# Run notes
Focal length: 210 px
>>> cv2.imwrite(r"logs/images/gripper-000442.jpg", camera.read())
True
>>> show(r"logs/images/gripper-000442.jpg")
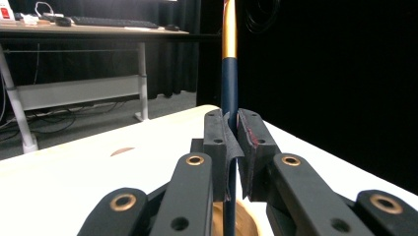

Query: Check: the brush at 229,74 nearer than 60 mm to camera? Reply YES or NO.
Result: NO
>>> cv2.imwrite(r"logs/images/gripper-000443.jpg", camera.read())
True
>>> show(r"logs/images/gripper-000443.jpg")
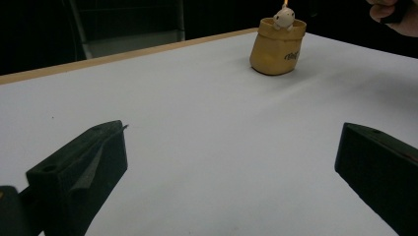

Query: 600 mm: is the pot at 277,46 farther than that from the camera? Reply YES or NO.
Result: NO
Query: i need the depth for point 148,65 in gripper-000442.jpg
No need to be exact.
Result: 1966 mm, roughly.
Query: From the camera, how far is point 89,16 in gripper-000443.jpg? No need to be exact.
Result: Looks like 1404 mm.
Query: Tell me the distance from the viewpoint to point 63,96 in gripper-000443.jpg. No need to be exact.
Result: The depth is 287 mm.
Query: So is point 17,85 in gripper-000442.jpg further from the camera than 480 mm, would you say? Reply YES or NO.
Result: YES
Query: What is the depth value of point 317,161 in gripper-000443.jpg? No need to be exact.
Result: The camera is 203 mm from point 317,161 in gripper-000443.jpg.
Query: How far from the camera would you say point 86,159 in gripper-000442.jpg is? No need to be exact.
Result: Roughly 300 mm from the viewpoint.
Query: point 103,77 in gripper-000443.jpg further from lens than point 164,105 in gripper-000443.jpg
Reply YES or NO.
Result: YES
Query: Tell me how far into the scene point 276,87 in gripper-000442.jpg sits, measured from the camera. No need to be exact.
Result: About 1120 mm.
